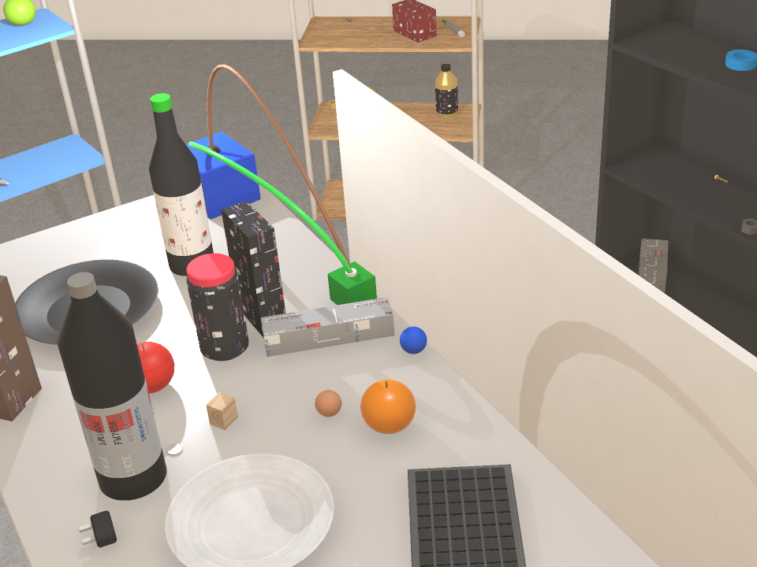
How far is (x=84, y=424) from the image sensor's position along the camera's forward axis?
4.325 ft

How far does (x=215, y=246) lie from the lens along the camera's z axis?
1852 millimetres

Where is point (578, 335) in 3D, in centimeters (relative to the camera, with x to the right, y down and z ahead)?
(29.9, 7.7, 163.6)

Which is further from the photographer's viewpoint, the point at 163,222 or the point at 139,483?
the point at 163,222

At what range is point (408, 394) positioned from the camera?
1.427m

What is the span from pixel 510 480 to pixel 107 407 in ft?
1.626

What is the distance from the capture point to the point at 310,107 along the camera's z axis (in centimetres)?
415.6

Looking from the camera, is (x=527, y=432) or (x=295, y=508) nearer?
(x=295, y=508)

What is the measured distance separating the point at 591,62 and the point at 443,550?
133.16 inches

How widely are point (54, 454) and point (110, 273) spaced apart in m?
0.406

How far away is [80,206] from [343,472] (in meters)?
2.495

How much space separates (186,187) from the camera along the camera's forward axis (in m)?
1.693

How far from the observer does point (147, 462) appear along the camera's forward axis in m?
1.361

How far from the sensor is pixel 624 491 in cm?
167.0

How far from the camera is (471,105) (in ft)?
11.246

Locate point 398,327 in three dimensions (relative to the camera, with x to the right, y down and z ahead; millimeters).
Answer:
(30, 66, 1637)

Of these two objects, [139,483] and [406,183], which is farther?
[406,183]
